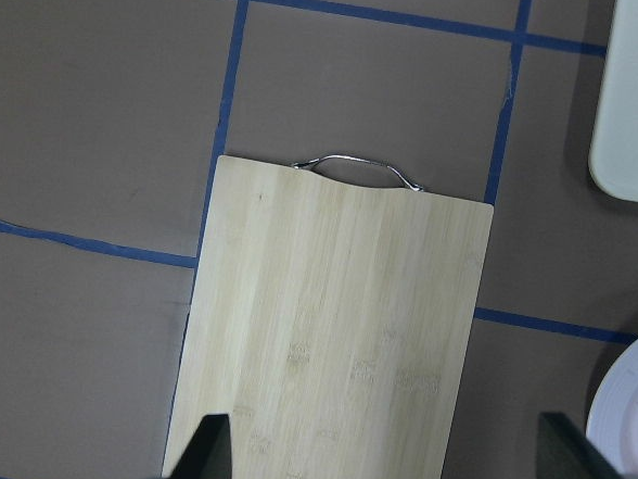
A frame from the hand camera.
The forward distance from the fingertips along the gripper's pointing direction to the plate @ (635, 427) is 0.257 meters.
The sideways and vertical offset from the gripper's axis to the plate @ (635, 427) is 0.237 meters to the right and 0.126 meters down.
